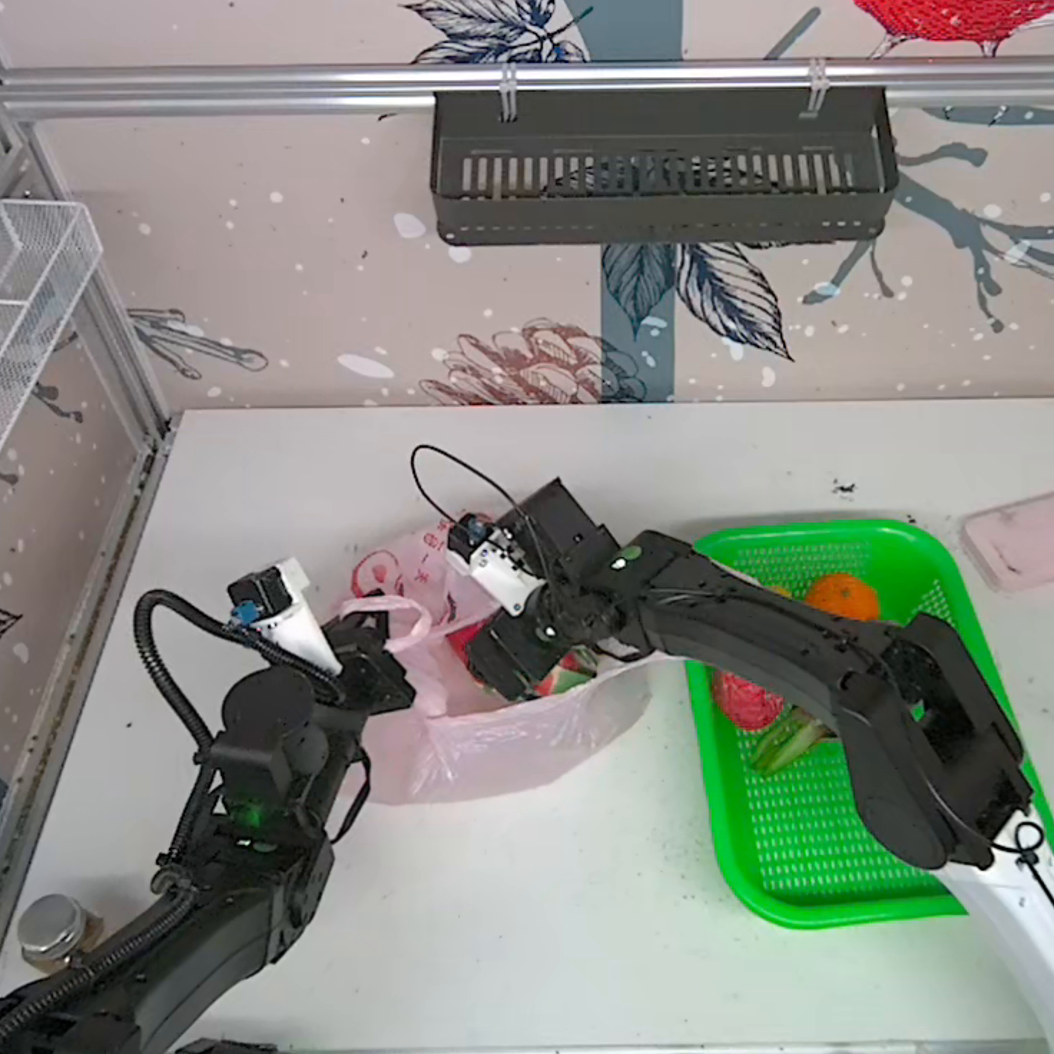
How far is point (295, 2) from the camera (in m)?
0.934
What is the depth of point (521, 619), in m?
0.899
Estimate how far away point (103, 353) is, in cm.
119.5
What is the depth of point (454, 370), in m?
1.254
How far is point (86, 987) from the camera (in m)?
0.482
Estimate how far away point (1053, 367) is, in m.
1.248
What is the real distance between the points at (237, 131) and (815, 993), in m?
0.946
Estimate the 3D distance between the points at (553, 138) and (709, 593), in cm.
50.5
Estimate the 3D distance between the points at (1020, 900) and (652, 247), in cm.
76.1
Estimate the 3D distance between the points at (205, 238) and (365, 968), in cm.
75.1
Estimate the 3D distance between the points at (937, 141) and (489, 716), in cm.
71.6
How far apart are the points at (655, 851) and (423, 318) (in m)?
0.646
